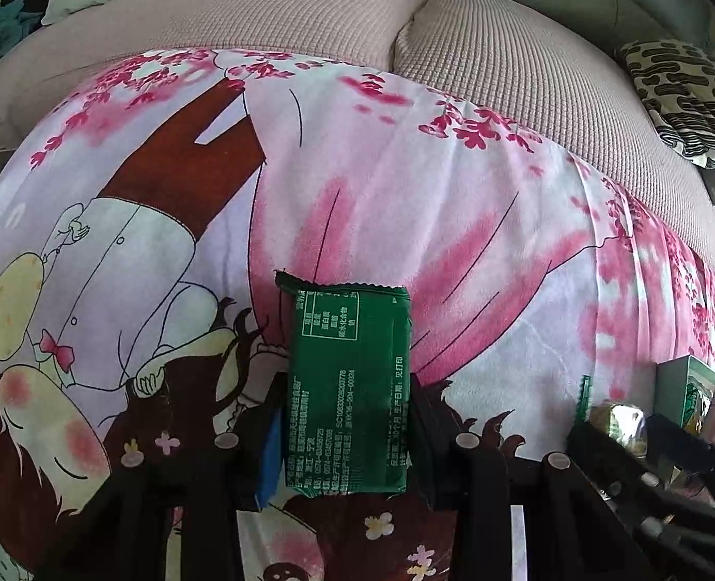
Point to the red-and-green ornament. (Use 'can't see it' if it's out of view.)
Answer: can't see it
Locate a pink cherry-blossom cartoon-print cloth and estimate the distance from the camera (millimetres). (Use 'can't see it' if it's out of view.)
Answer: (448, 235), 148 mm
